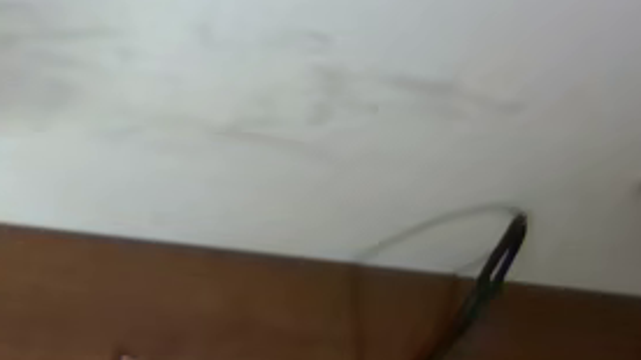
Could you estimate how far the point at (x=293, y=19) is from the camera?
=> About 33.2 cm from the camera.
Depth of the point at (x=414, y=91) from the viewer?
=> I'd say 38.1 cm.
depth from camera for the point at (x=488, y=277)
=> Depth: 53.8 cm.
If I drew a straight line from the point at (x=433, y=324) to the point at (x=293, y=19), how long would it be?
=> roughly 27.7 cm
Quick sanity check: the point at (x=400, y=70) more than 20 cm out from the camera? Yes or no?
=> yes
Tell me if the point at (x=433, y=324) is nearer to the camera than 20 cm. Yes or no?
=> no
